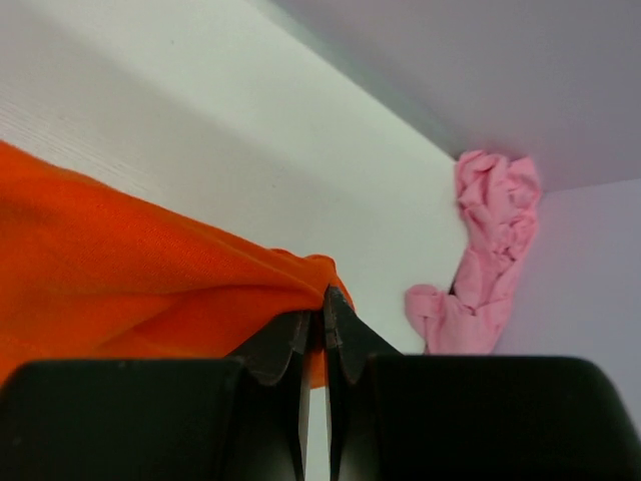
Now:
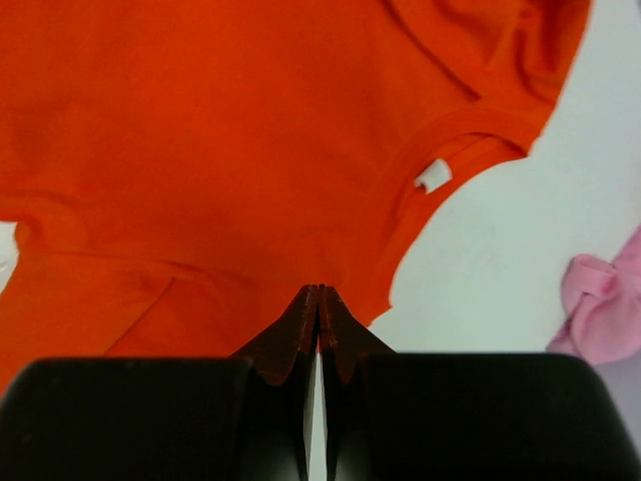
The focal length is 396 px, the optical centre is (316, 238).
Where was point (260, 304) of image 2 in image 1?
hidden
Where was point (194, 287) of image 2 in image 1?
hidden
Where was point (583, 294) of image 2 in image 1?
[424, 318]
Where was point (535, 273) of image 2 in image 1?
[374, 310]
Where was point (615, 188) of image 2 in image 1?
[425, 227]
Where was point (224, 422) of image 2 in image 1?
on the gripper
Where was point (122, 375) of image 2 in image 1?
on the gripper
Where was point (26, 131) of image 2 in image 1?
out of view
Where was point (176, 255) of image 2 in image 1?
hidden
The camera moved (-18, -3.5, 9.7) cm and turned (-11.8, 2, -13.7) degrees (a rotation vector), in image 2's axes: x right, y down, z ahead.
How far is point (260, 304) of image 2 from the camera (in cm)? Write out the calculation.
Same point in image 1: hidden, so can't triangulate
Estimated depth ≈ 28.3 cm
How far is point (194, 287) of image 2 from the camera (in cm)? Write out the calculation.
Same point in image 1: hidden, so can't triangulate
Estimated depth ≈ 26.2 cm
